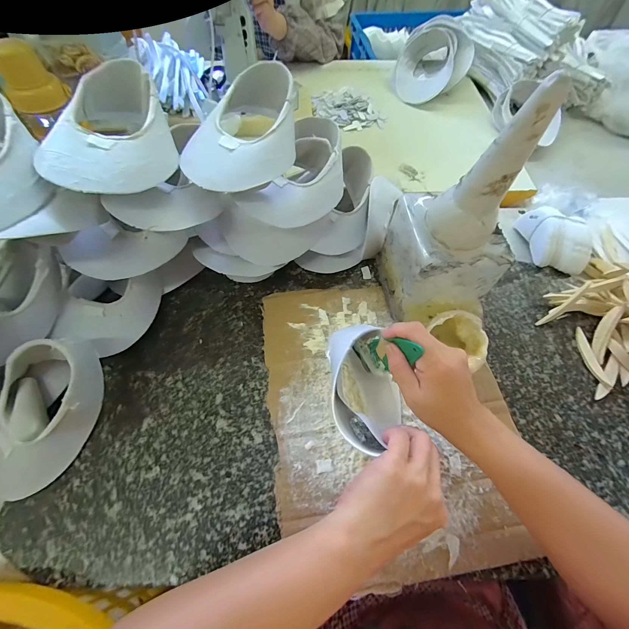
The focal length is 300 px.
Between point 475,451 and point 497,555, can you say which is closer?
point 475,451

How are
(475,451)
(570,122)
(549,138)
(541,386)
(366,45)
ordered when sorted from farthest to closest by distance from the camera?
(366,45)
(570,122)
(549,138)
(541,386)
(475,451)

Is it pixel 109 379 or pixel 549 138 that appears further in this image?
pixel 549 138

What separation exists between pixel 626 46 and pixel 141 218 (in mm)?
1064

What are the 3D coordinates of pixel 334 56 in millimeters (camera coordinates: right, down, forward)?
(53, -691, 807)

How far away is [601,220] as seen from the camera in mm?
502

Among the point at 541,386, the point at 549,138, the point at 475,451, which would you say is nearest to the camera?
the point at 475,451

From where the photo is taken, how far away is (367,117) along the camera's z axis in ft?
2.158

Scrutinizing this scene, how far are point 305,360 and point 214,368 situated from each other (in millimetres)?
115

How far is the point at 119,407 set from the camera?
35.2 centimetres

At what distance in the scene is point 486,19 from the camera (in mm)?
706

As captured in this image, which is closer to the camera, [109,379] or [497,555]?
[497,555]

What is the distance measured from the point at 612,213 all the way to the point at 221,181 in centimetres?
63.6

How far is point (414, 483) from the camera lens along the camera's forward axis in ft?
0.703

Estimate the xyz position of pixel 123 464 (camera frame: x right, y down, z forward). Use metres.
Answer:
(-0.207, 0.162, 0.325)

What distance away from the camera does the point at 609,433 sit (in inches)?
13.75

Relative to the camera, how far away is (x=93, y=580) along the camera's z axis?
0.924 feet

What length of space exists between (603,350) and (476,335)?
7.44 inches

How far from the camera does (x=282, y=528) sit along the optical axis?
0.979 feet

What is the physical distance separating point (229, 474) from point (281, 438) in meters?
0.066

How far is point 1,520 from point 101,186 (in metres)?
0.347

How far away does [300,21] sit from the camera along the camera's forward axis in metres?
0.716

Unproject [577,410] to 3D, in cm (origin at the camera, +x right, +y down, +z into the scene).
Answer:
(31.5, 11.5, 36.1)
